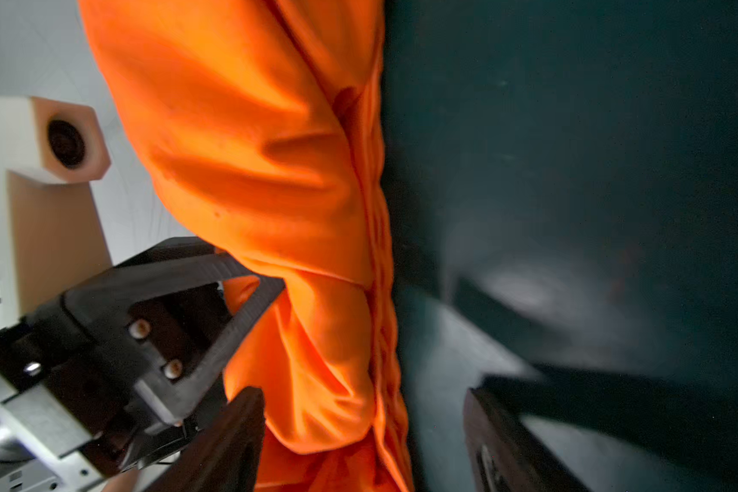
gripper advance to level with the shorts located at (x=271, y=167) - 2 cm
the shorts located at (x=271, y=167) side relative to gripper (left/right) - Left
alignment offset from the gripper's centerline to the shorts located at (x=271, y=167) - Left by 2 cm; up by 7 cm
